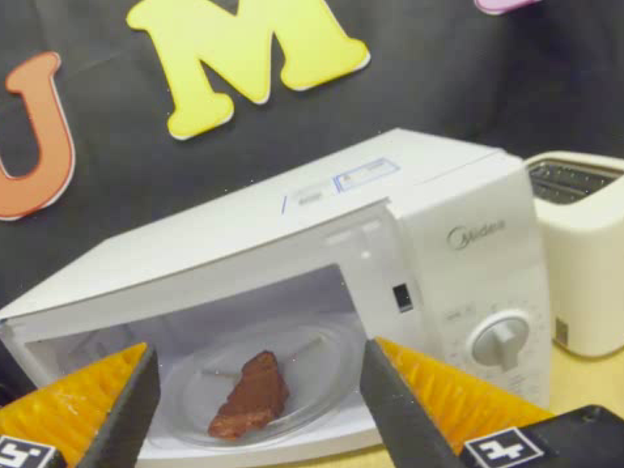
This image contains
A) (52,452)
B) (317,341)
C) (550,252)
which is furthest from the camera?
(317,341)

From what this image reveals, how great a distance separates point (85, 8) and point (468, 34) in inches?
26.78

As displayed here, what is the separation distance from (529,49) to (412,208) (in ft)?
1.98

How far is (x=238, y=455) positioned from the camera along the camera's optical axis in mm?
338

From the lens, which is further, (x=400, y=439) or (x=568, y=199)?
(x=568, y=199)

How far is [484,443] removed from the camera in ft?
0.27

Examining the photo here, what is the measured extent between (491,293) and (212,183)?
518 mm

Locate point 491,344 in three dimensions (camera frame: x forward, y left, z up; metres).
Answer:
(0.248, -0.117, -0.083)

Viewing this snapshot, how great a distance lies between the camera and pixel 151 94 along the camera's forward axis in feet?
2.04

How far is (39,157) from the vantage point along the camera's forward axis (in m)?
0.62

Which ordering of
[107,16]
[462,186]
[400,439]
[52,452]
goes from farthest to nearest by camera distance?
[107,16], [462,186], [400,439], [52,452]

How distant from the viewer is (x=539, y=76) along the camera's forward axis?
618 millimetres

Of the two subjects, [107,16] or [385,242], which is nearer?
[385,242]

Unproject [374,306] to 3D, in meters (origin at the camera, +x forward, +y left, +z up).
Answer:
(0.276, -0.043, -0.055)

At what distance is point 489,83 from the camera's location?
620 mm

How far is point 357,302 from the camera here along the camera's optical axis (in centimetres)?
27.5

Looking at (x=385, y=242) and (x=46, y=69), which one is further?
(x=46, y=69)

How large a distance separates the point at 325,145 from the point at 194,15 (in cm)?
33.8

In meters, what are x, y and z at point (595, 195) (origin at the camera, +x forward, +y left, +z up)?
(0.315, -0.258, 0.028)

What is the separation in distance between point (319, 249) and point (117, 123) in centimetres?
53.6

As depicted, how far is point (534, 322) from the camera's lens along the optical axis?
25.2 cm

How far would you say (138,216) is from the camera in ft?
2.17

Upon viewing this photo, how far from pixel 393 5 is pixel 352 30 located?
8.9 centimetres
